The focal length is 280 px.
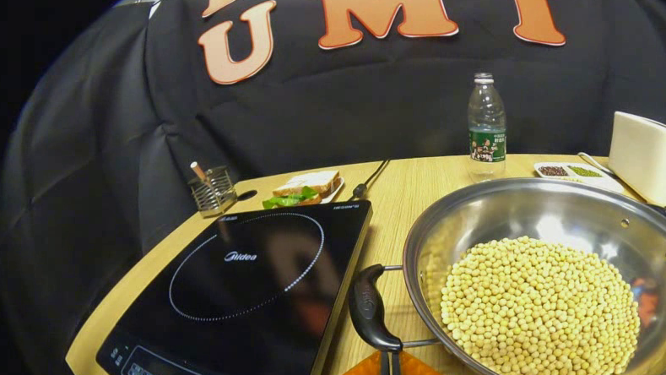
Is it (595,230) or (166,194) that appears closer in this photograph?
(595,230)

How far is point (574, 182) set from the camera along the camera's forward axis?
226mm

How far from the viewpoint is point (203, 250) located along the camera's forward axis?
0.328m

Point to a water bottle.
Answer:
(486, 127)

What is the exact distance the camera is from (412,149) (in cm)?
72.4

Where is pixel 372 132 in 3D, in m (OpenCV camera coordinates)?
(0.104, -0.177, 0.735)

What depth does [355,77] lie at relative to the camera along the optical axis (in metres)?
0.678

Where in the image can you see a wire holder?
(212, 187)

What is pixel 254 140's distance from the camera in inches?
33.91

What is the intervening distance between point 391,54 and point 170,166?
82.6 cm

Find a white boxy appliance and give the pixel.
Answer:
[653, 157]

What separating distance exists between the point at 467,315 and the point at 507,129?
25.15 inches

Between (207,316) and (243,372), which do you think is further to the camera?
(207,316)

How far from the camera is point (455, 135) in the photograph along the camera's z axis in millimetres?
666

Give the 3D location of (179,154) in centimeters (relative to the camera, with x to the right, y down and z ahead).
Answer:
(-58.8, -16.8, 89.9)

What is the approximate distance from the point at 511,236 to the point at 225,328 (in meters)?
0.316

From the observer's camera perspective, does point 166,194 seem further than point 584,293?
Yes

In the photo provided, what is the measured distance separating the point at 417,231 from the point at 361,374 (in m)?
0.143

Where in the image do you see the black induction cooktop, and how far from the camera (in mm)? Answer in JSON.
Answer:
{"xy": [241, 290], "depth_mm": 230}

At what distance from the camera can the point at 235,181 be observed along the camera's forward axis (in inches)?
38.30

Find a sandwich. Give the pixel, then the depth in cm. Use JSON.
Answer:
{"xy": [305, 186], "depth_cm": 49.4}

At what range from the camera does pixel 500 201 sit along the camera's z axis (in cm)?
26.2
